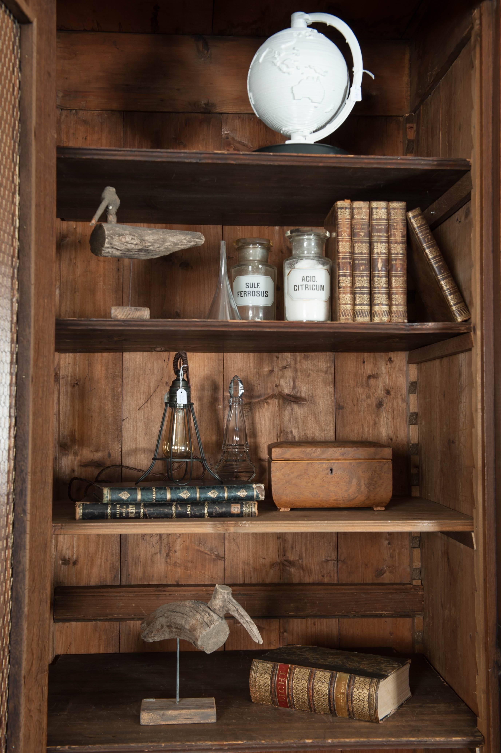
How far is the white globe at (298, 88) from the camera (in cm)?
117.6
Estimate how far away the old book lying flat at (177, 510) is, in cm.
116.0
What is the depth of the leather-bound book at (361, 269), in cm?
118.8
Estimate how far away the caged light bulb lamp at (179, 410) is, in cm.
132.2
